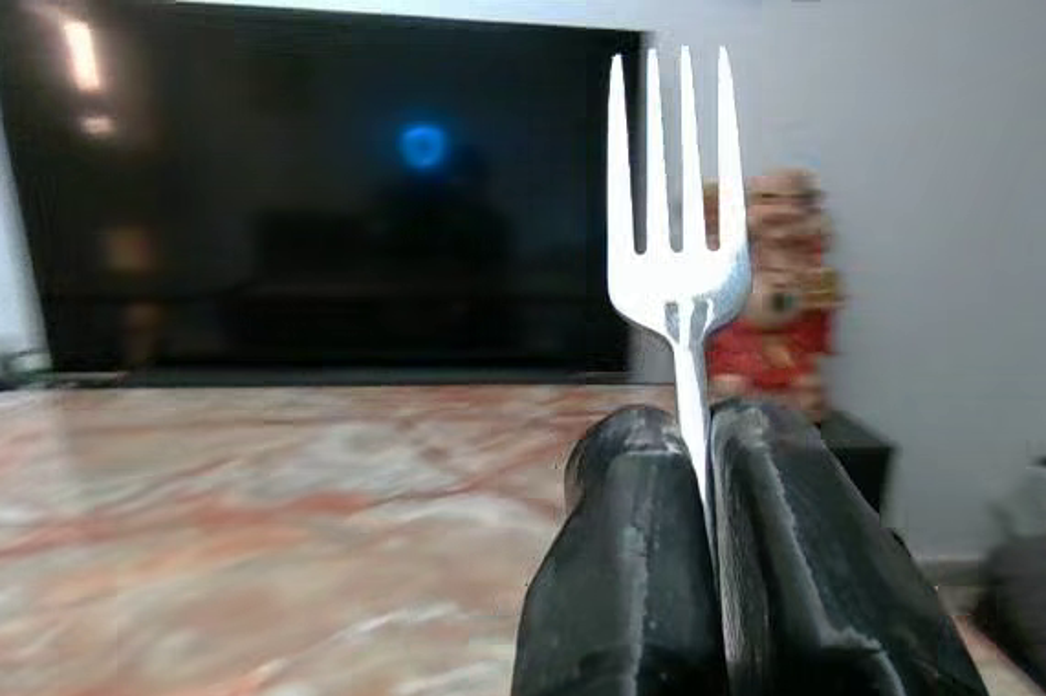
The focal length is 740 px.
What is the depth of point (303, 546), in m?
0.516
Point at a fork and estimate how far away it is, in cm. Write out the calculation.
Position in the image: (682, 293)
Edge pixels: (610, 295), (746, 293)
Apparent size = √((746 − 610)² + (295 − 293)²) = 136 px
Actual size ≈ 2.2 cm
Distance = focal length × actual size ÷ apparent size = 740 × 2.2 ÷ 136 = 12.0 cm
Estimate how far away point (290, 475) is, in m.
0.642
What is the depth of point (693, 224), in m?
0.120
